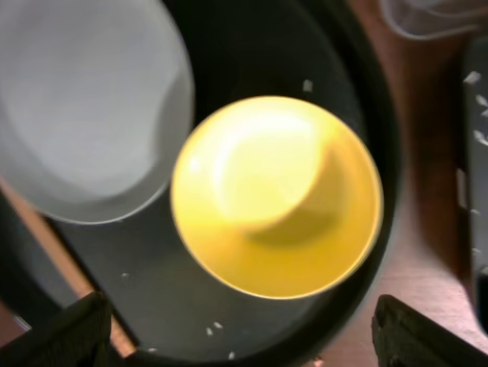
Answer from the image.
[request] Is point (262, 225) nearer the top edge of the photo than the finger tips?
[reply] Yes
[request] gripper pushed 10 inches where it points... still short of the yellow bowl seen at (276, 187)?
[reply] No
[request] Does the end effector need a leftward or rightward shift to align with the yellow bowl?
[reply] Right
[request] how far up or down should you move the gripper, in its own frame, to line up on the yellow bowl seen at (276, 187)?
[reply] Down by 1.1 inches
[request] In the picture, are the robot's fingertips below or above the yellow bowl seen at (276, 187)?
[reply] Below
